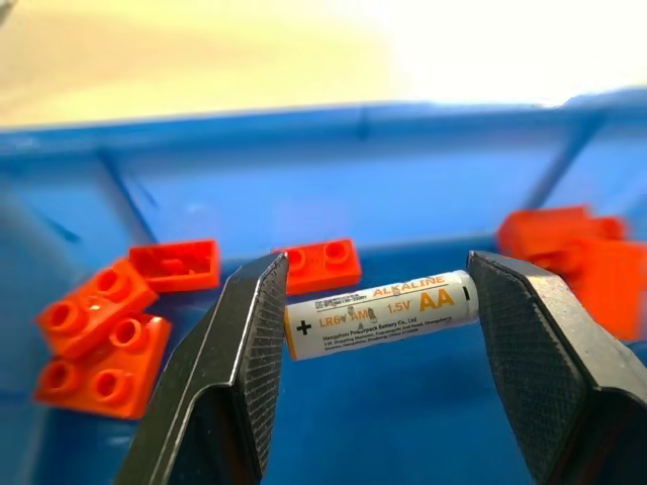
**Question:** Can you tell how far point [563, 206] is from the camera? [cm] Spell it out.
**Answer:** Fifteen centimetres.

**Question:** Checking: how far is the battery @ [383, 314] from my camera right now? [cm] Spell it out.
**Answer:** Ten centimetres.

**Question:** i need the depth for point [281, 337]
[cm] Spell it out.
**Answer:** Nine centimetres.

